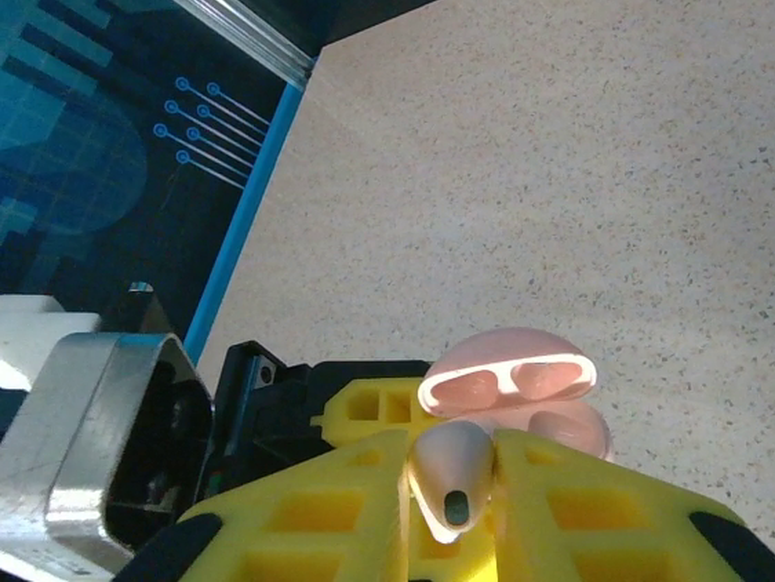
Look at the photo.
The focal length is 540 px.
1. In the direction the gripper is pointing, how far off is the lid at column 513, row 367, in centimeters? Leave out the unit.
5
2. Left or right: which way must the jaws travel to line up with the lid at column 513, row 367?
right
